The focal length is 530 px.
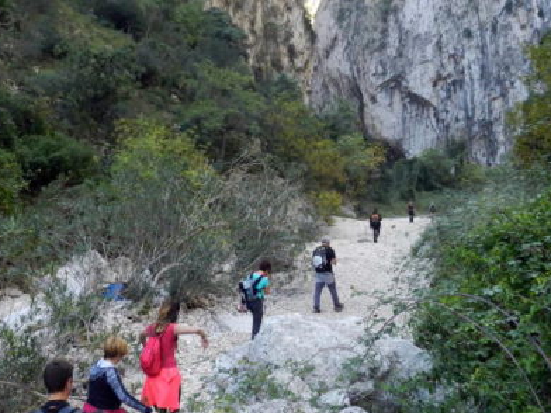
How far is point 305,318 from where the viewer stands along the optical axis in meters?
6.21

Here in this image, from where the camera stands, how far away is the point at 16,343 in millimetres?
4327

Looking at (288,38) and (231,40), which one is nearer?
(231,40)

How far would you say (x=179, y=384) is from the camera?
402 cm

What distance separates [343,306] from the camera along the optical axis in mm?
9160

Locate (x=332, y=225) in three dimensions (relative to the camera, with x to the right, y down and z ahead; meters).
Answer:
(2.44, 0.80, 23.16)

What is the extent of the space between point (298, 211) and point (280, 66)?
93.3 feet

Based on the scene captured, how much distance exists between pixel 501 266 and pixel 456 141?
44.7 meters

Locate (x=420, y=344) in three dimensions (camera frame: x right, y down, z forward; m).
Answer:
(1.03, 0.99, 3.87)

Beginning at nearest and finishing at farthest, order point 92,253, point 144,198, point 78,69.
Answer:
point 92,253
point 144,198
point 78,69

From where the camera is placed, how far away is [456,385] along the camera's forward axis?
9.62 feet

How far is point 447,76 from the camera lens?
1860 inches

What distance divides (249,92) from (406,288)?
1781 cm

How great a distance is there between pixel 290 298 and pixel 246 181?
9.71ft

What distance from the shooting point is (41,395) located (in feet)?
12.7

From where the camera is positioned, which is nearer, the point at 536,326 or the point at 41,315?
the point at 536,326

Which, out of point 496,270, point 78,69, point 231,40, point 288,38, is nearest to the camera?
point 496,270

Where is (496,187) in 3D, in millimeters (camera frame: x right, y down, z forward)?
(4212, -378, 10307)

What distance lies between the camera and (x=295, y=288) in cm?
1135

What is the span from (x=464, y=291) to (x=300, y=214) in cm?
1207

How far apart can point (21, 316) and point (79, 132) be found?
12594 millimetres

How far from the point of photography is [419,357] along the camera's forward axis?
4.52m
